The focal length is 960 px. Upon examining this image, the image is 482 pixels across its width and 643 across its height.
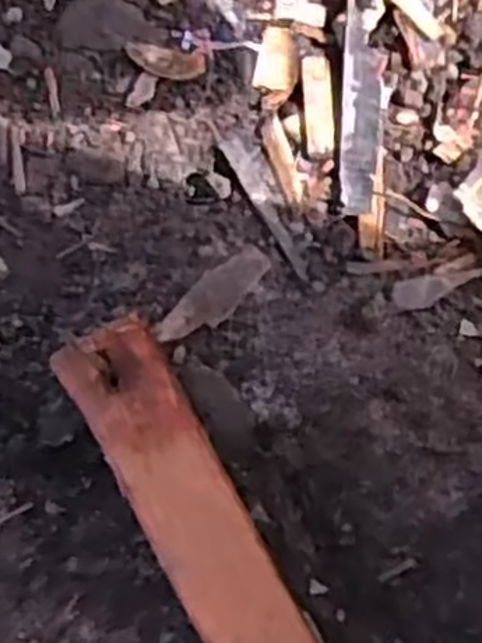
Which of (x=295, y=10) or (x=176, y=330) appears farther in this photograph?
(x=295, y=10)

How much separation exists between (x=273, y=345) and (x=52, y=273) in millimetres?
116

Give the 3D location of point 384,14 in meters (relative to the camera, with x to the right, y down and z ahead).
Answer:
(0.081, -0.172, 0.538)

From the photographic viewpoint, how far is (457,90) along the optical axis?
53.9 cm

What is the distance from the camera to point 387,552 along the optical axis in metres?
0.47

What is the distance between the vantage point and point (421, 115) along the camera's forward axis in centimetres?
53.4

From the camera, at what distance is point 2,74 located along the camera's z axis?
1.654 feet

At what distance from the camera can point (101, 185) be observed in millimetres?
497

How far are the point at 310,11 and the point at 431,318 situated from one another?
7.22 inches

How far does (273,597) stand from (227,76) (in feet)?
0.92

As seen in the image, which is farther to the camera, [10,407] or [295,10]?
[295,10]

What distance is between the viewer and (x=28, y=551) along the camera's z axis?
0.43 metres

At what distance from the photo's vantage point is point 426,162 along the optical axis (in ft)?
1.73

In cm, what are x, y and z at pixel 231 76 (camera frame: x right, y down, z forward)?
(-0.5, -13.3, 52.1)

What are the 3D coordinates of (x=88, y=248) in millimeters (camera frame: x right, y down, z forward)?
(-76, -37, 487)

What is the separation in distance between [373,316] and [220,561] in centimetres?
16.7

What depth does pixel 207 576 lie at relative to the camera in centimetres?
38.9

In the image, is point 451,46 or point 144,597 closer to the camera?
point 144,597

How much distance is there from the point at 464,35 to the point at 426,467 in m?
0.25

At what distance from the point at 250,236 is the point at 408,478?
148 millimetres

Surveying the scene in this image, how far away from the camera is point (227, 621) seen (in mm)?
385
